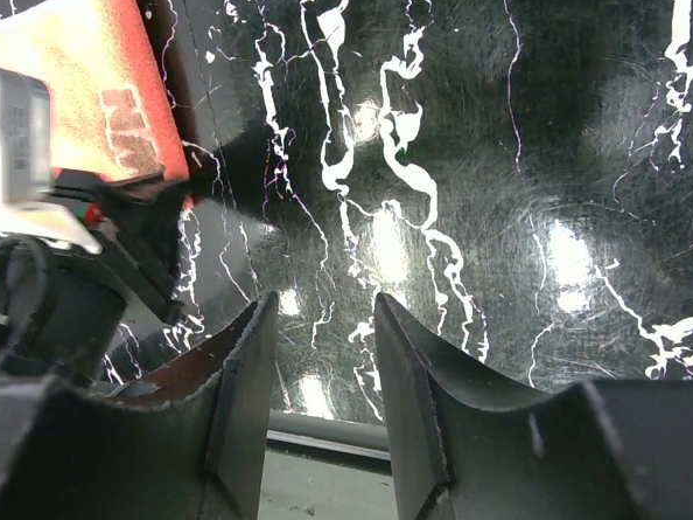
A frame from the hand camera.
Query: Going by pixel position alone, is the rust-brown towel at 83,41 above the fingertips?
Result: Yes.
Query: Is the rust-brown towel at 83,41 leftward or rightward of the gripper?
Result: Left, I think.
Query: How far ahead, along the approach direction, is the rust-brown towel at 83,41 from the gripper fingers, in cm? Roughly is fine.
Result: About 20 cm along the axis.
